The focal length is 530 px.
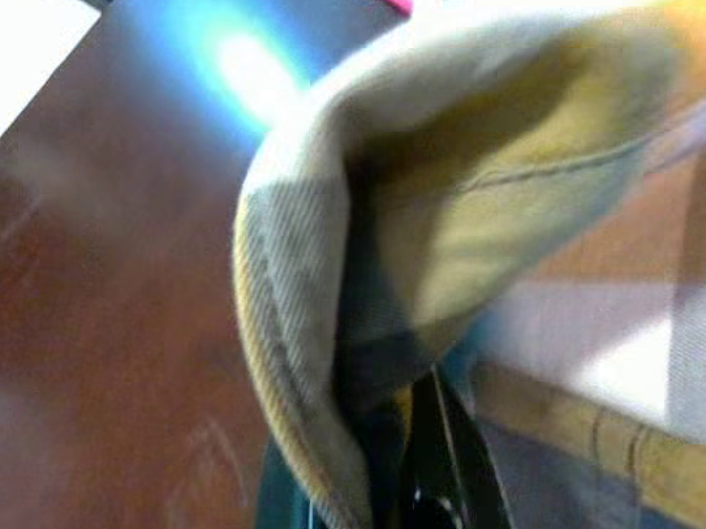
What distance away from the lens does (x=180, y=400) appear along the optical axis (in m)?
0.223

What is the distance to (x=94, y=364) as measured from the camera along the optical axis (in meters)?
0.258

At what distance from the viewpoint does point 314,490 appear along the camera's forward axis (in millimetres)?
60

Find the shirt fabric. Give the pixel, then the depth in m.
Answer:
(306, 355), 0.059 m

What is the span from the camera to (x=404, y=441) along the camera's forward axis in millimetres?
69

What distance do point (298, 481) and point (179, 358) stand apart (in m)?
0.186

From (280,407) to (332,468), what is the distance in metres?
0.010

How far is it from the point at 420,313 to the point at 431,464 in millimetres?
20

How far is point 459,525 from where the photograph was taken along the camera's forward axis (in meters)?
0.063

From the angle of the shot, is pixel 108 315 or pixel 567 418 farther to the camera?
pixel 108 315

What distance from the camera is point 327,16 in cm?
28.6

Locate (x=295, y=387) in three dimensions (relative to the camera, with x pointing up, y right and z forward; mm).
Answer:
(-14, -6, 59)

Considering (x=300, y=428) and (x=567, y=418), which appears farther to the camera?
(x=567, y=418)

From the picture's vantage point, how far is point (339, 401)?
6.7 cm

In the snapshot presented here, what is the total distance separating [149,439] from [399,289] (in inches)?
7.66

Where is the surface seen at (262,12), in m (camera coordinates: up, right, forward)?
(0.152, -0.055, 0.324)

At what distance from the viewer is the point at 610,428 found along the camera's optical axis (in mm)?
115

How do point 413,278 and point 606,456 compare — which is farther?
point 606,456
